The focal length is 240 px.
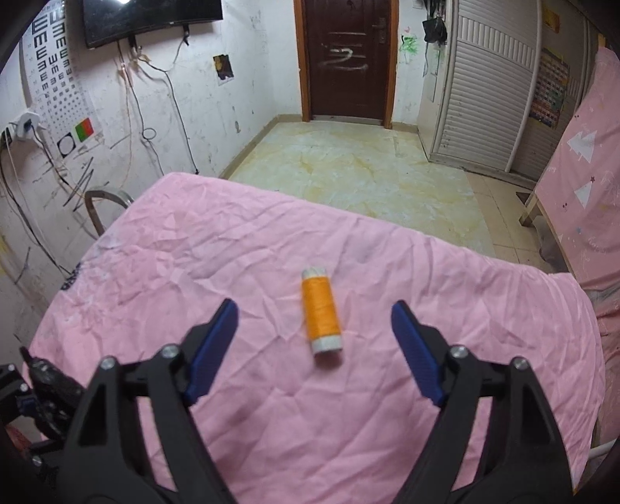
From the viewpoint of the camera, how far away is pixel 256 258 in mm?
183

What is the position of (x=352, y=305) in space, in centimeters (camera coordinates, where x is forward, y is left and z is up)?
(15.5, -2.6, -4.1)

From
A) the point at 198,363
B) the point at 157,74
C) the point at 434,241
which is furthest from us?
the point at 157,74

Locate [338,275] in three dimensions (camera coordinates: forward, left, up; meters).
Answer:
(0.170, -0.017, -0.022)

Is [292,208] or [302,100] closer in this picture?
[292,208]

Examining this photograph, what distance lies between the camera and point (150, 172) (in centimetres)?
90.4

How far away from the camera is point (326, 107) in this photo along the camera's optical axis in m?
2.159

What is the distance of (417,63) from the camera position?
152.3 cm

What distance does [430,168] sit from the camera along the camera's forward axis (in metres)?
1.621

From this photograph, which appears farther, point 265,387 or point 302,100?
point 302,100

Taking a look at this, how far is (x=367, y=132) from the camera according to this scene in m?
2.036

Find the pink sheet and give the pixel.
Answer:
(271,252)

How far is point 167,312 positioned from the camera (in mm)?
152

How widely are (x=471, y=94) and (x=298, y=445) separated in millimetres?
1932

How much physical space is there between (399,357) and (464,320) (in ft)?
0.185

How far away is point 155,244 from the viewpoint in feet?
0.645

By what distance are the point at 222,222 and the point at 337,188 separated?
1334 mm

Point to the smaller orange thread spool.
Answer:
[322,310]

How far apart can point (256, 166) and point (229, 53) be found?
0.929 metres
